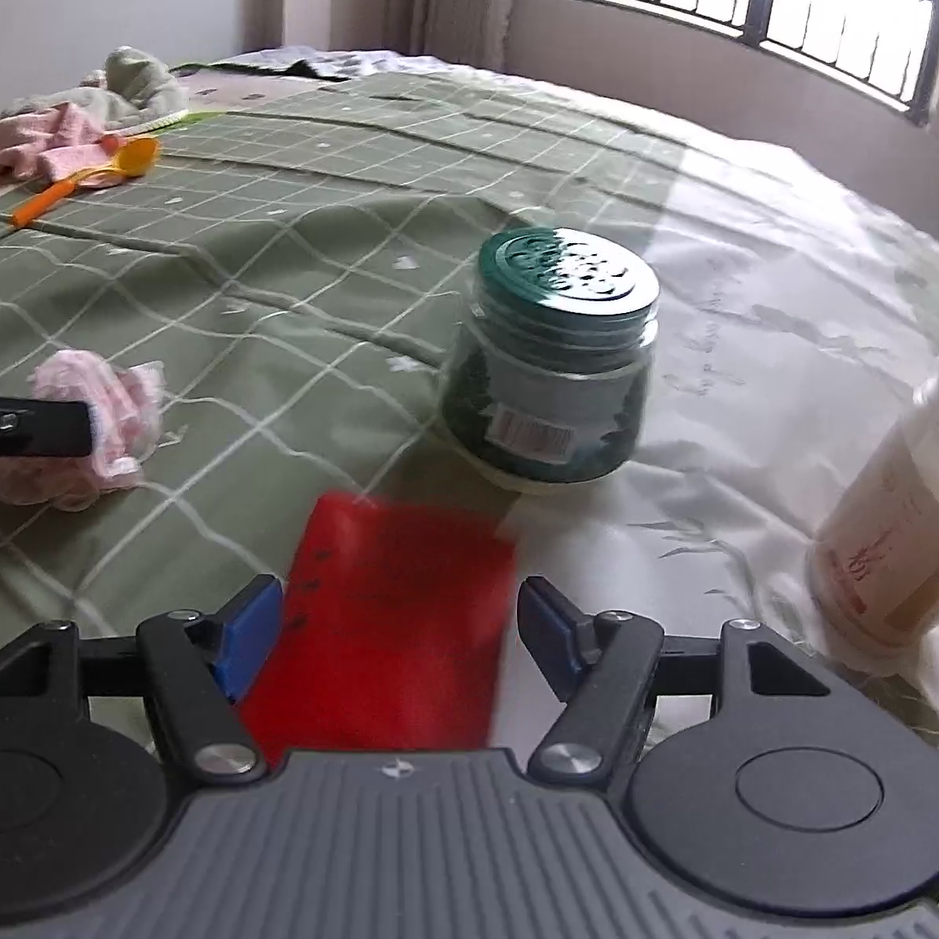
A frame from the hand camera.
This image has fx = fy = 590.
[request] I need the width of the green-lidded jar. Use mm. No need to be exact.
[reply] roughly 70 mm
